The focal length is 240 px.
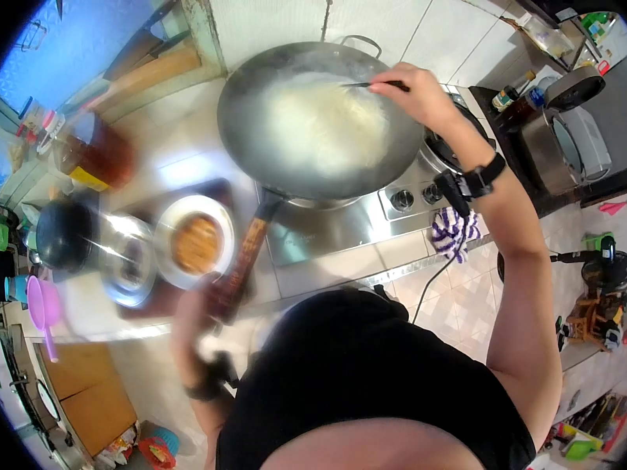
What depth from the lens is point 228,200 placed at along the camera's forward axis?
518 mm

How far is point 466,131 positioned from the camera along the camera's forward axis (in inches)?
8.76

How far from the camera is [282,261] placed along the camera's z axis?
520 mm

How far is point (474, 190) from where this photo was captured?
25.2 centimetres

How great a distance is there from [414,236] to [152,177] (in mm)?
697

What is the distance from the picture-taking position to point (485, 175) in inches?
8.87

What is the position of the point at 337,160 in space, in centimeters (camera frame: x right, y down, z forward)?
(4.4, -14.0, 43.4)

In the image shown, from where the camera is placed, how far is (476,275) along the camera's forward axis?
1.382 m

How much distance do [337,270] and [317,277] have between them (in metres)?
0.046

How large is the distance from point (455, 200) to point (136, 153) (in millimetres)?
761

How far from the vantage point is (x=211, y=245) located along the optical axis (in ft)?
1.567

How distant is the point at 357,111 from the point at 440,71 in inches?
18.98

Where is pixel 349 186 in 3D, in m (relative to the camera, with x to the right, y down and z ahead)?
(0.053, -0.073, 0.349)

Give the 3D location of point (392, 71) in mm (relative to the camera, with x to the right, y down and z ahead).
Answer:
(101, -219, 251)

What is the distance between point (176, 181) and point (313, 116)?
37.0 centimetres

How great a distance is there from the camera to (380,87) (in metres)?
0.274

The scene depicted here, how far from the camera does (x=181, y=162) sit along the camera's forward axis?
543mm
